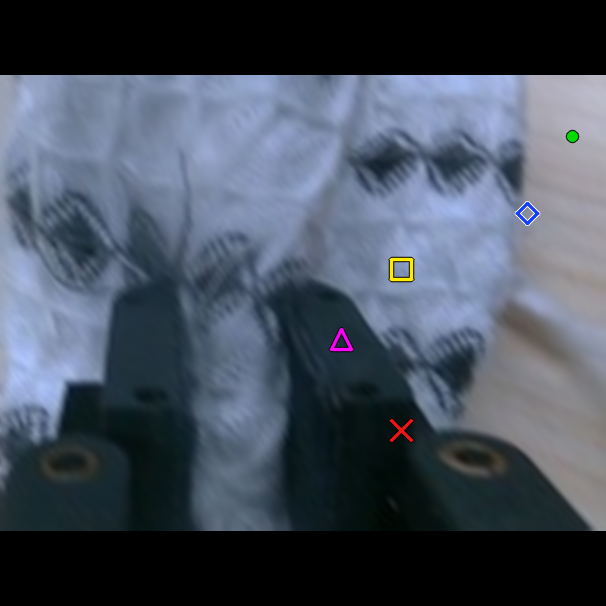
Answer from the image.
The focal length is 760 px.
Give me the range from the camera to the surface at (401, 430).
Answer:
7.7 centimetres
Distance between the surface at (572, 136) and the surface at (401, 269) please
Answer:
6.3 centimetres
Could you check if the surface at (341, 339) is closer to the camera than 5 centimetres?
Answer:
No
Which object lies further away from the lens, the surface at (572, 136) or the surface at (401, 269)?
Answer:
The surface at (572, 136)
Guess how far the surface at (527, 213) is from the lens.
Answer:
14.6 centimetres
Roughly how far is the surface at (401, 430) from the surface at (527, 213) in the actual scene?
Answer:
8.0 centimetres
